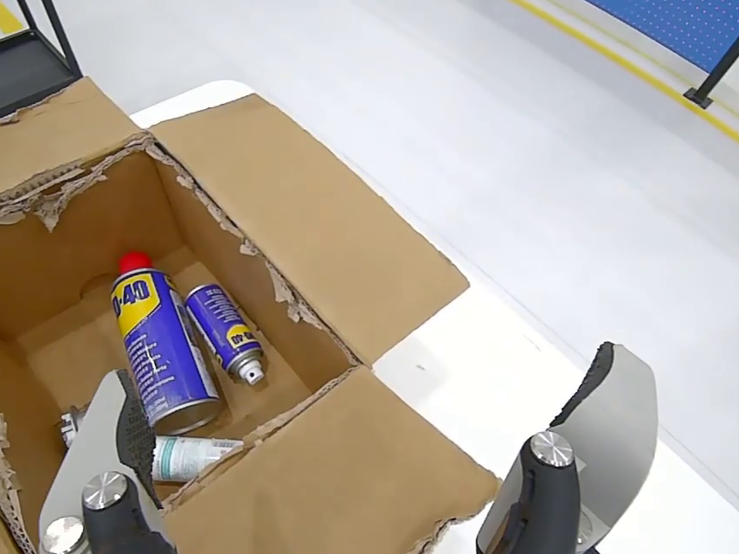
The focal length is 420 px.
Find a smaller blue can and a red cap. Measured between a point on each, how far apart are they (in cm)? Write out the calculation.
Smaller blue can: pixel (226, 334), depth ≈ 42.1 cm
Red cap: pixel (136, 262), depth ≈ 44.3 cm
Difference in the image plane ≈ 12.6 cm
Depth difference = 44.3 − 42.1 = 2.2 cm
Distance = √(difference in the image plane² + depth difference²) = √(12.6² + 2.2²) = 12.8 cm
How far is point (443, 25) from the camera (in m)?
2.045
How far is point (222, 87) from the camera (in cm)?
66.0
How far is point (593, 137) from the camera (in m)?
1.772
